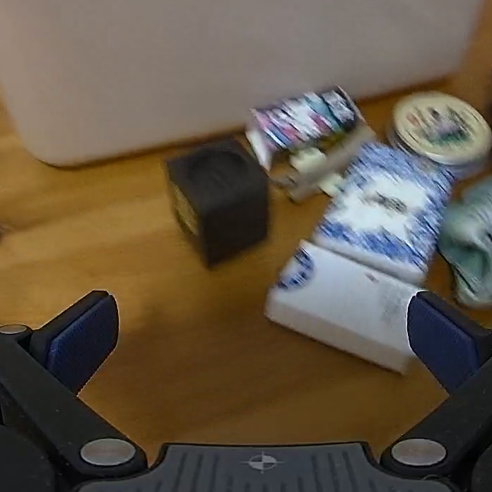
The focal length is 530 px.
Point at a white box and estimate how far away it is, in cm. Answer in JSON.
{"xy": [329, 298], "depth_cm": 19.9}
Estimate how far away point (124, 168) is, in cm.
26.8
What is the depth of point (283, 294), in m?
0.20
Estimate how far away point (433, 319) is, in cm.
12.2
